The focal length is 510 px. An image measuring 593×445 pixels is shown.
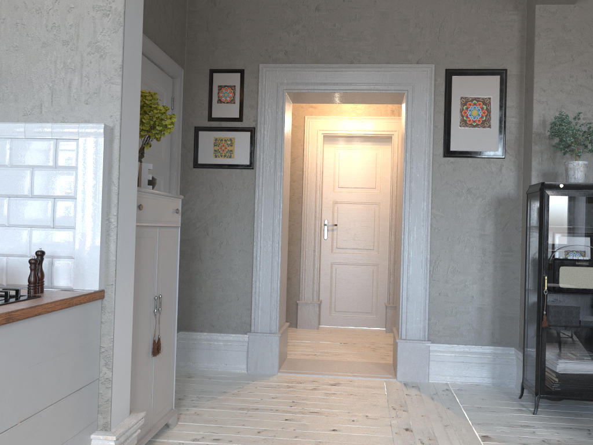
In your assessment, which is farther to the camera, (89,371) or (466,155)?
(466,155)

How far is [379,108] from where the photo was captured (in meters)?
5.75

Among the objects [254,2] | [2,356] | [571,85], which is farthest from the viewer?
[254,2]

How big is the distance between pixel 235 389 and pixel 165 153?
1.74 m

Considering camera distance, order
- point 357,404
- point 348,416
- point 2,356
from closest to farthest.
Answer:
point 2,356
point 348,416
point 357,404

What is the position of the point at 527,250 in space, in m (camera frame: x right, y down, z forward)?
(1.42, 0.19, 3.49)

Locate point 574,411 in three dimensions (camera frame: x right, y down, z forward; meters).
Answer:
(1.64, 1.22, 3.30)

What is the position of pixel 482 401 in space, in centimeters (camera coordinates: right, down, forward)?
(110, 120, 345)

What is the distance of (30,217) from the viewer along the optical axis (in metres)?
2.05

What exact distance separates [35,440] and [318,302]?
4177 mm

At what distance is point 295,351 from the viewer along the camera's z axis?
15.4ft

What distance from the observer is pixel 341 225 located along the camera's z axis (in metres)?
5.94

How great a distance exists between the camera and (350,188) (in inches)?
234

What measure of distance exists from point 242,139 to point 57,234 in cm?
216

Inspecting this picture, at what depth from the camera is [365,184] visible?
5.92m

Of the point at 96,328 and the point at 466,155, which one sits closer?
the point at 96,328

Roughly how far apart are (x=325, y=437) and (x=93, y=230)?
1635mm

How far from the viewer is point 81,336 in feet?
6.31

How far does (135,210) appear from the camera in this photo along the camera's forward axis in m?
2.23

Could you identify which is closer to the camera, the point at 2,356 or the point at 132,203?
the point at 2,356

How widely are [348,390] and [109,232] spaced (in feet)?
7.16

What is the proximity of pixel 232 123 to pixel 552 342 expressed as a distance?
2.77m

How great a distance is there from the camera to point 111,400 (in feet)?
6.77
